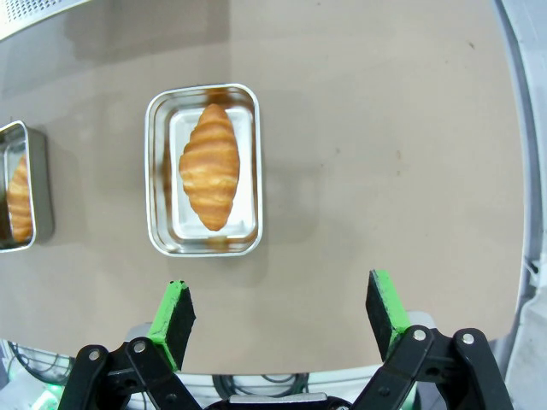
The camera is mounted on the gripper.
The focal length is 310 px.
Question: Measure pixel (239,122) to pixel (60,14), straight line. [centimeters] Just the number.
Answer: 38.7

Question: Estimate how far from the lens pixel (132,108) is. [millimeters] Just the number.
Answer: 364

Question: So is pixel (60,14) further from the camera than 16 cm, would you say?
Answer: Yes

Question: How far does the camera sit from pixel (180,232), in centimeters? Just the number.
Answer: 37.3

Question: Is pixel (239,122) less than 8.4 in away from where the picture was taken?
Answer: No

